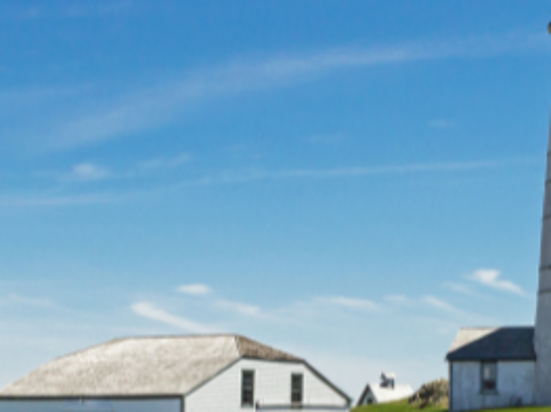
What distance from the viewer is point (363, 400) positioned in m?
68.1

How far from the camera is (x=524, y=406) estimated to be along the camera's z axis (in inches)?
1560

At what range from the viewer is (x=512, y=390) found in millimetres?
40647

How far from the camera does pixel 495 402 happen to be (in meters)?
40.9

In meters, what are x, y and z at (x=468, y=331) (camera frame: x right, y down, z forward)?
(6.96, 4.54, 43.37)

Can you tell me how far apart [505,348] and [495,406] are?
2056mm

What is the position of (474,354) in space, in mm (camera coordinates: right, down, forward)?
(6902, 5165, 41584)

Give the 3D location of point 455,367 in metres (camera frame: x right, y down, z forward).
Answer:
(6.32, 5.67, 42.10)

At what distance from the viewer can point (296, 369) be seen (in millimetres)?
36899

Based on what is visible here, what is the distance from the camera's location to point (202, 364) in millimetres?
34206

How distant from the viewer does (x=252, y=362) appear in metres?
34.9

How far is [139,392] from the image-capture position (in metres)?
33.3

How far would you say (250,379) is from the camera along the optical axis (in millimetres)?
34819
